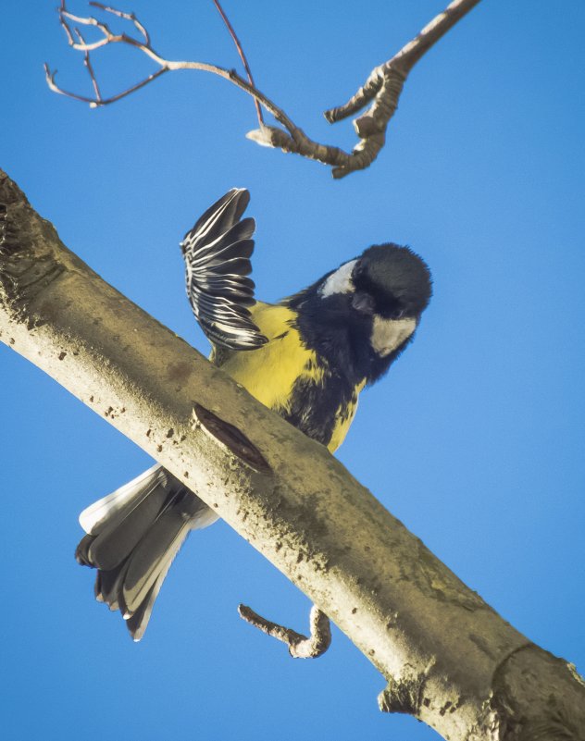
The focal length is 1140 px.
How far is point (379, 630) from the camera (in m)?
0.217
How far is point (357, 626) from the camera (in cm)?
21.9
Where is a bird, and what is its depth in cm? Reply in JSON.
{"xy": [272, 369], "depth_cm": 34.0}
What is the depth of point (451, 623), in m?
0.214
